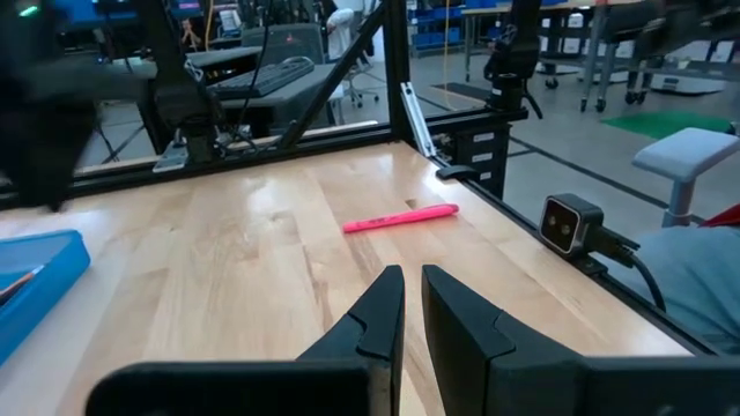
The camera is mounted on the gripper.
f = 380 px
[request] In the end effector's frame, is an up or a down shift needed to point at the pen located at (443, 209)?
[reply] down
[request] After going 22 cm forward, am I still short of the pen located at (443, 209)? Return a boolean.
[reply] true
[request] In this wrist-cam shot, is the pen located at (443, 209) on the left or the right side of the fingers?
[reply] right
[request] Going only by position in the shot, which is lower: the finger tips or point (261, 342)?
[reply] point (261, 342)
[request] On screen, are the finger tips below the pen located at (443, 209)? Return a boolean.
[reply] true
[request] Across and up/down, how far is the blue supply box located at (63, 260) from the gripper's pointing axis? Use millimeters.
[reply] 322 mm to the left and 117 mm down
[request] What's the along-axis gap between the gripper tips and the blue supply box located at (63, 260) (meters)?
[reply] 0.235 m
